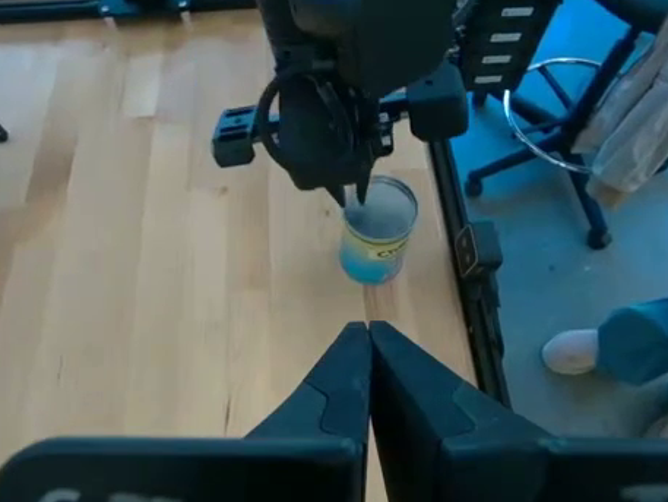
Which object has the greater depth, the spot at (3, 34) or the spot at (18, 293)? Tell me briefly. the spot at (3, 34)
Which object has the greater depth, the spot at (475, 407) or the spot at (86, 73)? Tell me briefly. the spot at (86, 73)
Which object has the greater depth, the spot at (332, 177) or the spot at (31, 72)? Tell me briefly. the spot at (31, 72)
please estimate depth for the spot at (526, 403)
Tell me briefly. 123.6 cm.
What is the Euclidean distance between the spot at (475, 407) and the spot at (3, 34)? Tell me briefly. Just about 83.6 cm.
